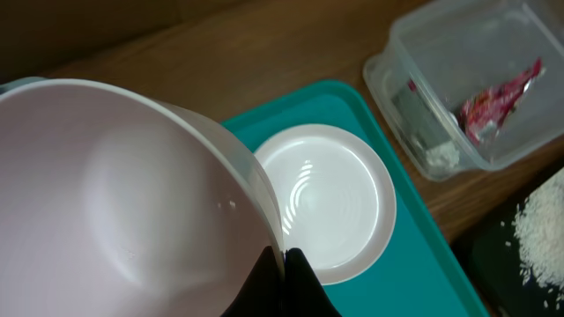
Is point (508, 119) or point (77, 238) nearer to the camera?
point (77, 238)

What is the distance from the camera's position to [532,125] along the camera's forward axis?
0.394m

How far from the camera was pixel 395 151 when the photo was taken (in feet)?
1.242

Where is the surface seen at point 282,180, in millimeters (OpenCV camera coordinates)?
(0, 25, 349)

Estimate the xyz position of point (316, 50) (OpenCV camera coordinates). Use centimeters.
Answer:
(4.8, -15.5, 40.6)

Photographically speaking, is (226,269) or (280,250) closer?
(280,250)

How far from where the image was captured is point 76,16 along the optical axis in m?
0.327

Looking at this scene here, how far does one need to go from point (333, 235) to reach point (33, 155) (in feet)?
0.960

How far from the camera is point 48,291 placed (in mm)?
112

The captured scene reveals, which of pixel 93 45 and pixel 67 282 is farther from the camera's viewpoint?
pixel 93 45

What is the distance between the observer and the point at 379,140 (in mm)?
367

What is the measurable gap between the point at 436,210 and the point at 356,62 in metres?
0.228

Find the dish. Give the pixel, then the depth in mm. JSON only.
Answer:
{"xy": [115, 194], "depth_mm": 127}

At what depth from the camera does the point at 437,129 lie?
0.996 ft

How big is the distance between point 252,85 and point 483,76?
13.00 inches

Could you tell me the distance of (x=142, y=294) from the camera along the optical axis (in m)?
0.132

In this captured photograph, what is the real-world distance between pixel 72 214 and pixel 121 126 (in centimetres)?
4.6

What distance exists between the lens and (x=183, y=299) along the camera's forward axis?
13.3cm
